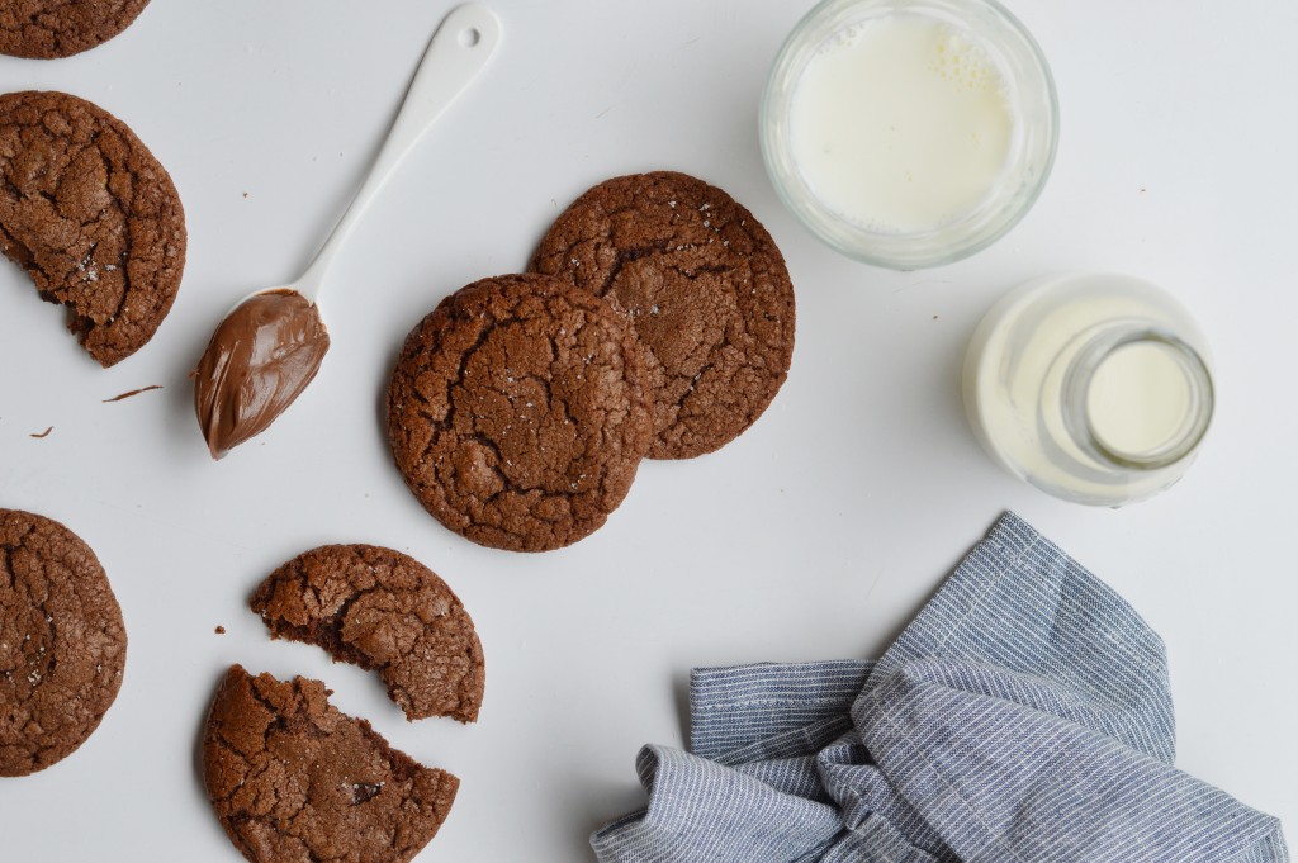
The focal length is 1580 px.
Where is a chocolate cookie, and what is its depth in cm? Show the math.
Pixel: (686, 299)
Opposite edges: (612, 179), (753, 421)
Size in pixels = sqrt((753 - 612)^2 + (421 - 179)^2) = 280 px
True size: about 8.1 cm
Depth = focal length * true size / size in pixels = 1580 * 8.1 / 280 = 45.7 cm
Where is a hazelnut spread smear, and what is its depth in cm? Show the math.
Pixel: (257, 366)
Opposite edges: (208, 447), (304, 298)
Size in pixels = sqrt((304 - 208)^2 + (447 - 298)^2) = 177 px
True size: about 5.1 cm
Depth = focal length * true size / size in pixels = 1580 * 5.1 / 177 = 45.5 cm
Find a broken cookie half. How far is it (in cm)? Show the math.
Pixel: (382, 624)
Opposite edges: (278, 569), (483, 683)
Size in pixels = sqrt((483 - 278)^2 + (683 - 569)^2) = 235 px
True size: about 6.8 cm
Depth = focal length * true size / size in pixels = 1580 * 6.8 / 235 = 45.7 cm
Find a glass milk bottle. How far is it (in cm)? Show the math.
Pixel: (1089, 385)
Opposite edges: (970, 349), (1208, 422)
Size in pixels = sqrt((1208 - 970)^2 + (422 - 349)^2) = 249 px
True size: about 6.8 cm
Depth = focal length * true size / size in pixels = 1580 * 6.8 / 249 = 43.1 cm
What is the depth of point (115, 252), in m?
0.457
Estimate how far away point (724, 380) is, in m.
0.462
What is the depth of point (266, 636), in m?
0.467
